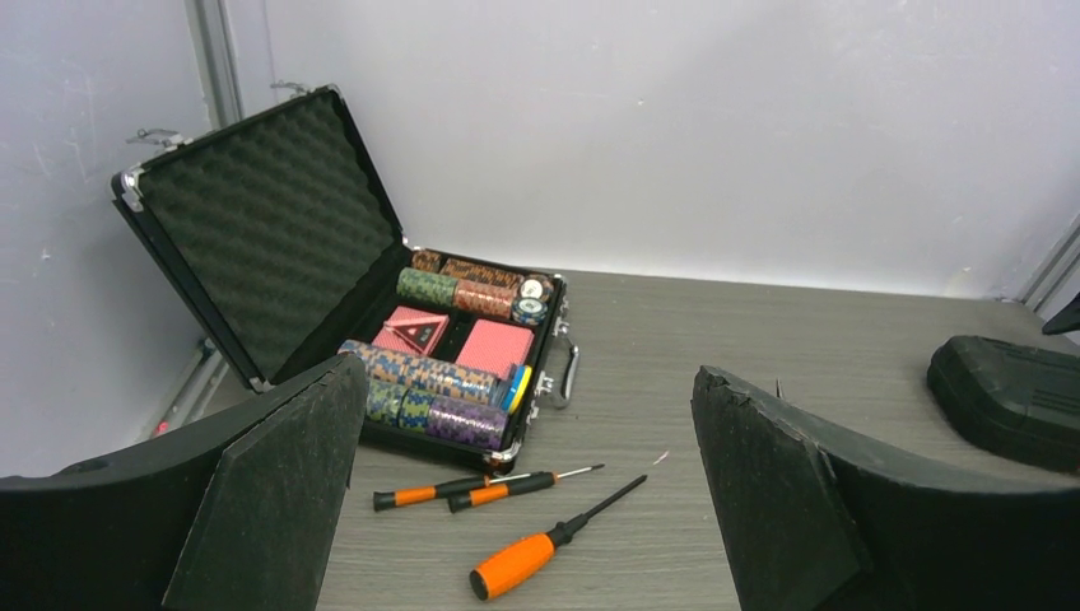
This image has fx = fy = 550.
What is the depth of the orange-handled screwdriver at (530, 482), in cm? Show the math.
Actual size ~ 14.5 cm
Opposite edges: (448, 504), (603, 463)
Apparent size = sqrt((603 - 448)**2 + (504 - 463)**2) = 160 px
Distance from the camera = focal length * actual size / apparent size = 550 * 14.5 / 160 = 49.8 cm
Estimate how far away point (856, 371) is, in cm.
66.5
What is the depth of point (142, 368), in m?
0.505
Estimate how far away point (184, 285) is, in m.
0.419
